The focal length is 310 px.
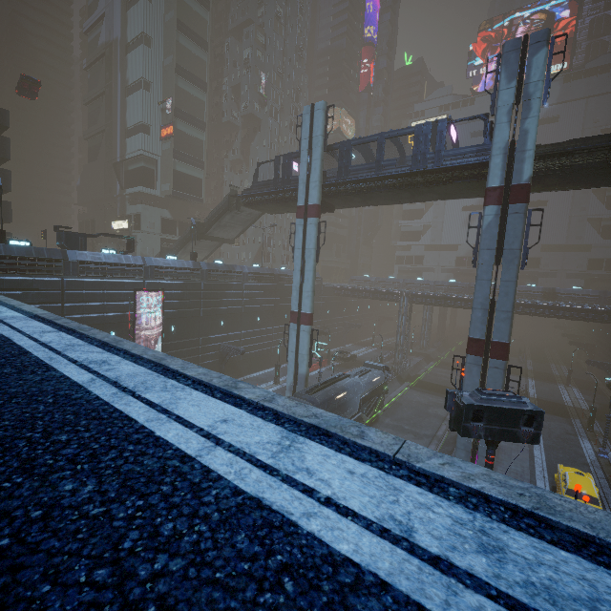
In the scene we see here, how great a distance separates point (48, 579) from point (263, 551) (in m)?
0.78

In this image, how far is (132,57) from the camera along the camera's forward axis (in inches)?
1766

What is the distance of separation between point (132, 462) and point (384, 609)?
1504mm

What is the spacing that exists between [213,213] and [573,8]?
296ft

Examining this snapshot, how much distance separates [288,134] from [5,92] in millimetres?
76783

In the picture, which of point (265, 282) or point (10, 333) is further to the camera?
point (265, 282)

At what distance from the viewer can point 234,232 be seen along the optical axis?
125 feet

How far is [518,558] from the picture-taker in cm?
134

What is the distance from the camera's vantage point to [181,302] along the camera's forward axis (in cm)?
3070

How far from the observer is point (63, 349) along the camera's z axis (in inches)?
158

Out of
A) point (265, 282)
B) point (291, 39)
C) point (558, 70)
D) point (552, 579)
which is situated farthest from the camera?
point (558, 70)

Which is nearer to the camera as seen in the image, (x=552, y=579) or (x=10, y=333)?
(x=552, y=579)

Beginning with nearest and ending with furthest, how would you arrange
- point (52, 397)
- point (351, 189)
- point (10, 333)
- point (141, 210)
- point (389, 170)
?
point (52, 397) → point (10, 333) → point (389, 170) → point (351, 189) → point (141, 210)

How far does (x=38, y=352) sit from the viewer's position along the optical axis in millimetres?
3812

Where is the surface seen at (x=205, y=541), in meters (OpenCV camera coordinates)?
(-0.43, 1.02, 1.32)

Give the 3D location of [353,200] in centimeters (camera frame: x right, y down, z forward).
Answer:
(422, -923, 2672)

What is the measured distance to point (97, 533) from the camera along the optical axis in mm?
1325

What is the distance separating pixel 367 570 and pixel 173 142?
5437cm

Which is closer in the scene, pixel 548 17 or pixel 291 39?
pixel 291 39

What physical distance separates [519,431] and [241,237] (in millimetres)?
60771

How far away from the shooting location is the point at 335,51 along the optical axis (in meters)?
78.6

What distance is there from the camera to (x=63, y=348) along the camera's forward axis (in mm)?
4047

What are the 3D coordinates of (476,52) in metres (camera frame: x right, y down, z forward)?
(42.07, -62.23, 75.00)
